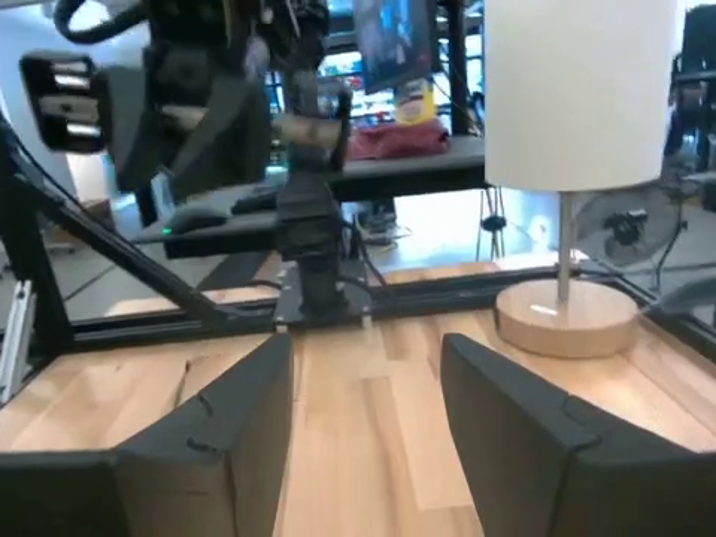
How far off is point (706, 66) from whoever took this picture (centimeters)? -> 386.3 centimeters.
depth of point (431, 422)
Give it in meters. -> 0.415 meters.
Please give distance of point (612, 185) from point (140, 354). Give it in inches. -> 21.5 inches.
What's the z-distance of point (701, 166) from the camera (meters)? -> 4.014 meters.
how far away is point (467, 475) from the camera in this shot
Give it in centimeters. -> 9.3 centimeters.
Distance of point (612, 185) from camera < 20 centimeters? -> No.
